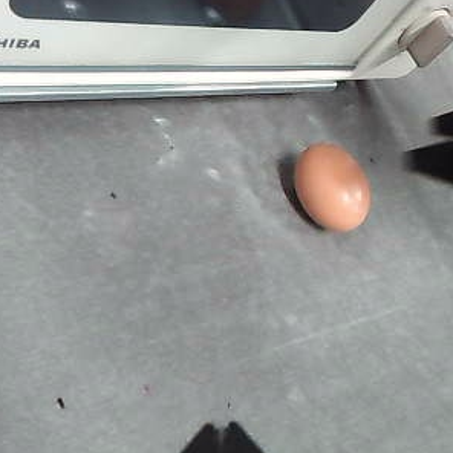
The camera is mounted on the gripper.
Quick check: width of the egg? 4.7 cm.
What is the distance between the camera and the egg? 43.9 cm.
